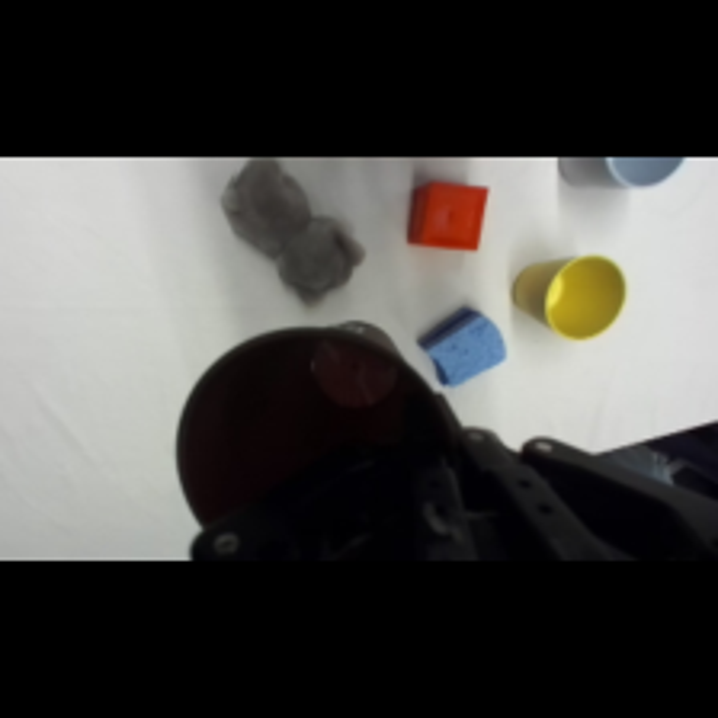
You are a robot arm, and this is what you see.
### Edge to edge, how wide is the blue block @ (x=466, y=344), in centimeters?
7.2

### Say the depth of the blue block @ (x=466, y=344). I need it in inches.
15.8

